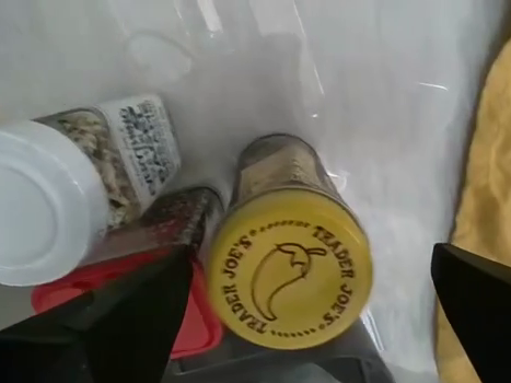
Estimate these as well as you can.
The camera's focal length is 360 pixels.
(1) Seen from the camera, does reaching the gold-lidded jar at (287, 273) from its left put the hand between the red lid at (197, 323) and the gold-lidded jar at (287, 273)?
Solution: yes
(2) Which of the white-lidded jar at (14, 202) or the red lid at (197, 323) would a wiper moving downward from the image's top border reach sooner?
Solution: the white-lidded jar
(3) If the gold-lidded jar at (287, 273) were nudged slightly to the left from the camera's view, would the gold-lidded jar at (287, 273) and the white-lidded jar at (14, 202) end up further apart or closer together?
Solution: closer together
(4) Suppose a robot must pull the white-lidded jar at (14, 202), not push it, so it ends up further off-centre in the image. Which side of the white-lidded jar at (14, 202) should the gripper hold, right or left?
Solution: left
